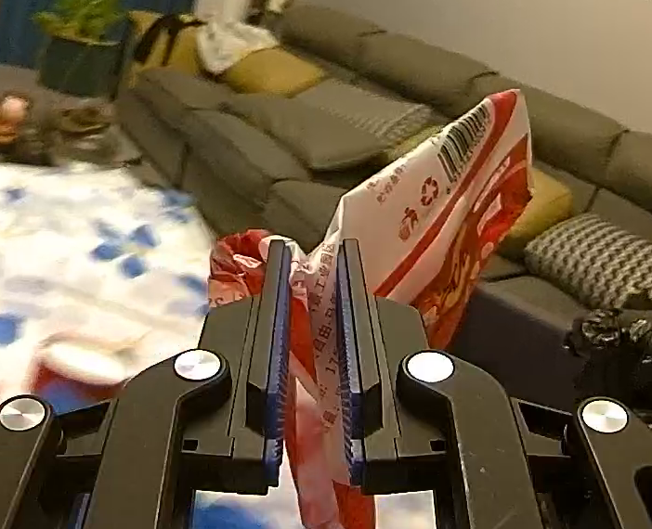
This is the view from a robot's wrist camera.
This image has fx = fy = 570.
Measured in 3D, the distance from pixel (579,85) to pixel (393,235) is 7.0 feet.
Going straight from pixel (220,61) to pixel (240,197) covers 3.5 feet.
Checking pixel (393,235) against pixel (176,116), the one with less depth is pixel (393,235).
